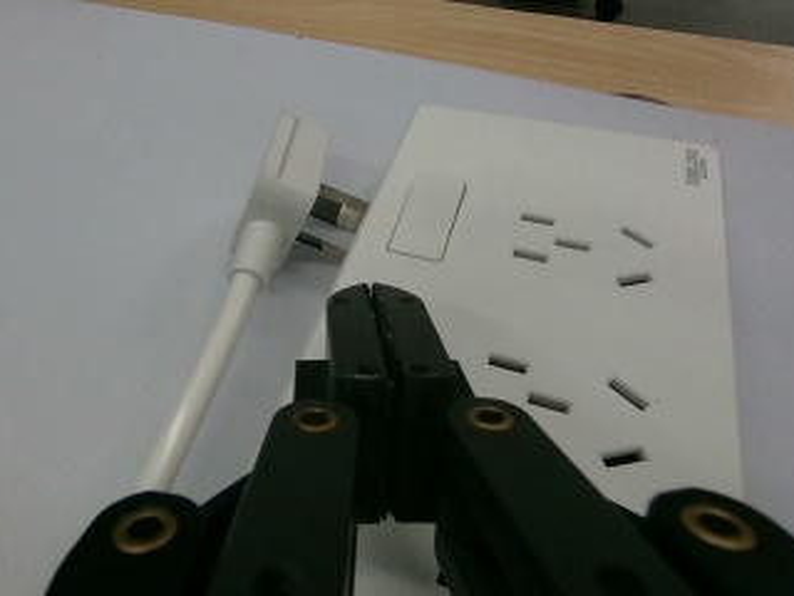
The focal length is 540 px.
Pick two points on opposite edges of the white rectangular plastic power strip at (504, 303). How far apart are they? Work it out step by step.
Real size ~ 8.5 cm
Edges: (339, 280), (729, 336)
Size in the image = sqrt((729 - 339)**2 + (336 - 280)**2) = 394 px
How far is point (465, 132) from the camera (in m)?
0.159
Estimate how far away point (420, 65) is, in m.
0.229
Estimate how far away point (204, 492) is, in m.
0.119
